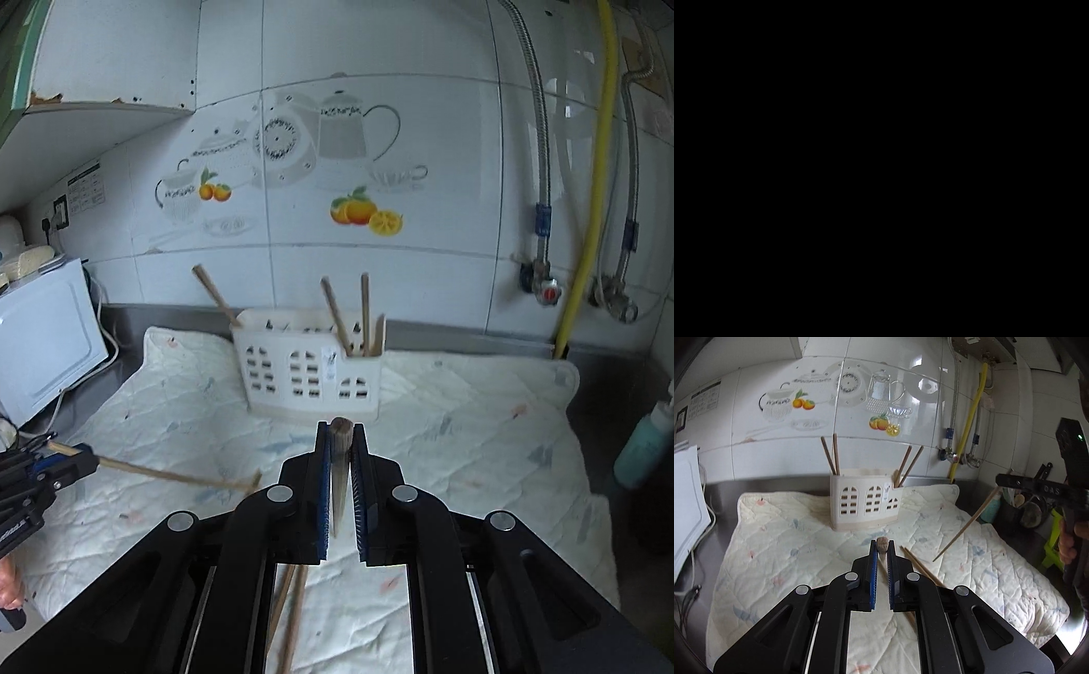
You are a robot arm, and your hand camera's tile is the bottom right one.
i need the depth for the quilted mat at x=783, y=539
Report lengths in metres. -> roughly 0.316 metres
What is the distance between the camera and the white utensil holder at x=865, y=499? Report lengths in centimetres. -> roughly 38.3 centimetres
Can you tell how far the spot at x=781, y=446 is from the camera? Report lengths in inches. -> roughly 14.1 inches
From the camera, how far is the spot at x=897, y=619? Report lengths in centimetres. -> roughly 19.9 centimetres
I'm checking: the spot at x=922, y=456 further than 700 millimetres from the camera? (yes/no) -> no
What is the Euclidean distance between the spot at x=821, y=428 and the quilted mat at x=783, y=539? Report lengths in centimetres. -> roughly 30.2 centimetres
